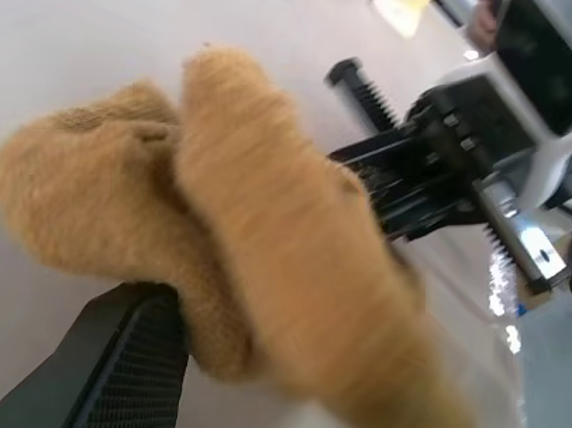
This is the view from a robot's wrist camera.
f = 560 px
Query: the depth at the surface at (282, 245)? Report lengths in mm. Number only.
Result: 78
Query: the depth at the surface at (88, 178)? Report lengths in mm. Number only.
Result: 88
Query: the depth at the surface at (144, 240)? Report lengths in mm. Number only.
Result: 84
